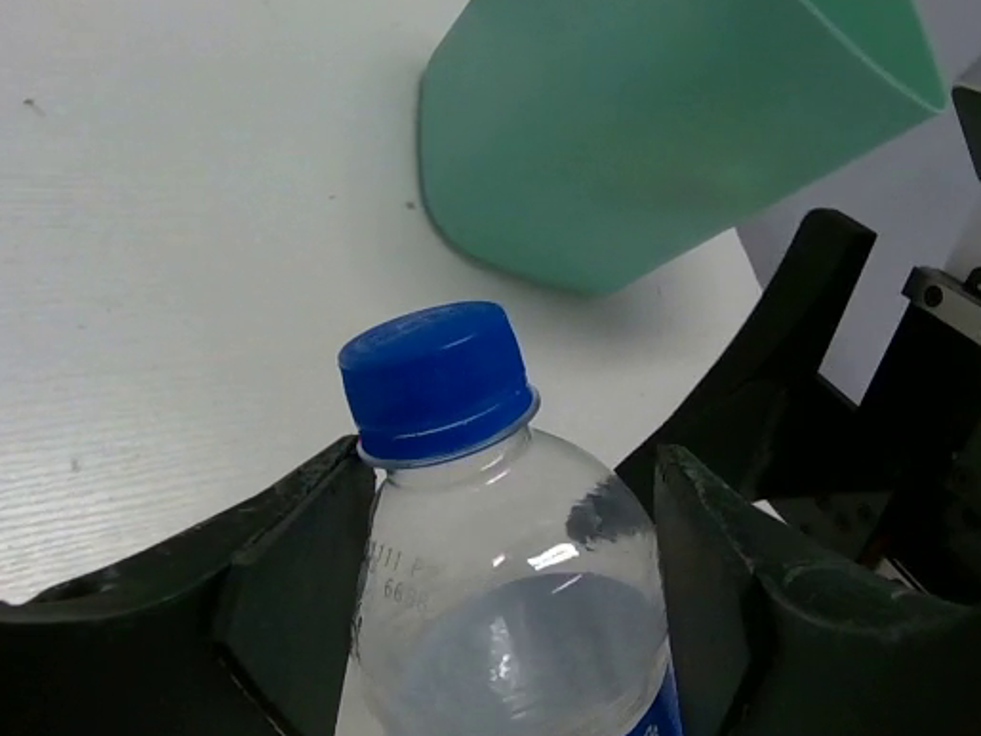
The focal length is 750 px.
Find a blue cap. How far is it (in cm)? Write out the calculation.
Position in the image: (437, 378)
Opposite edges: (352, 413), (522, 356)
Size in pixels = sqrt((522 - 352)^2 + (413 - 356)^2) = 179 px
Actual size ≈ 3.1 cm
Distance = focal length * actual size / size in pixels = 750 * 3.1 / 179 = 13.0 cm
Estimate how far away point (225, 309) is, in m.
0.376
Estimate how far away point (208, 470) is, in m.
0.341
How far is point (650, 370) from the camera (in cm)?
57.5
